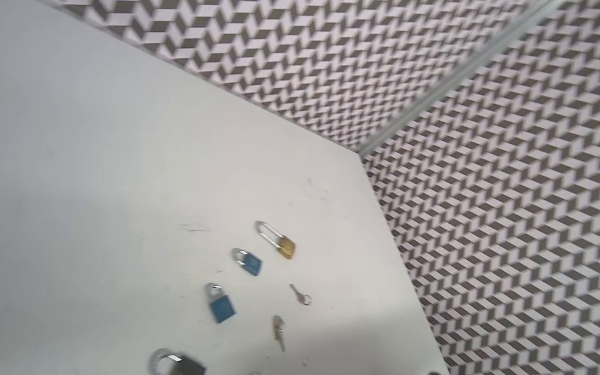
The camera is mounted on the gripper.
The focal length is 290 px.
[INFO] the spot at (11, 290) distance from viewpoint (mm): 223
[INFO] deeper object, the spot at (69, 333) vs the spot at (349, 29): spot at (349, 29)
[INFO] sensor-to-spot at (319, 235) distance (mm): 557
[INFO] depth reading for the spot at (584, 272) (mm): 583
